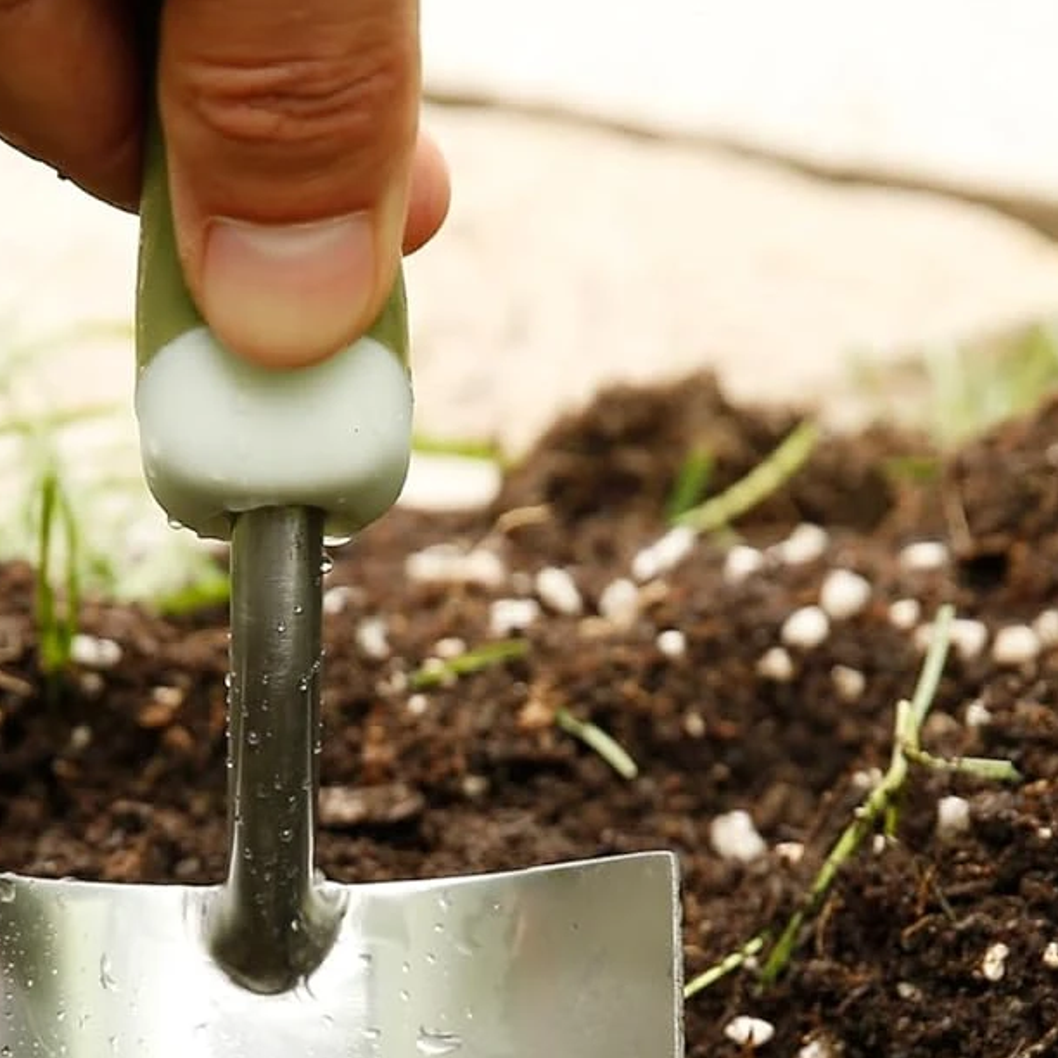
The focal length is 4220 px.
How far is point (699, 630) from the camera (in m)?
0.510
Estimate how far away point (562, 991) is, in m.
0.439
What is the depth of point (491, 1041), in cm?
44.0
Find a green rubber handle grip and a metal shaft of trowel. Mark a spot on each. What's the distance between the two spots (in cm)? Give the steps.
Green rubber handle grip: at (222, 395), depth: about 41.4 cm
Metal shaft of trowel: at (270, 754), depth: about 43.8 cm
Gap across the image: about 3.4 cm
Depth gap = 43.8 - 41.4 = 2.4 cm
Distance = sqrt(gap across the image^2 + depth gap^2) = sqrt(3.4^2 + 2.4^2) = 4.2 cm
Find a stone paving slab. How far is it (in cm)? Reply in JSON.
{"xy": [486, 287], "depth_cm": 73.3}
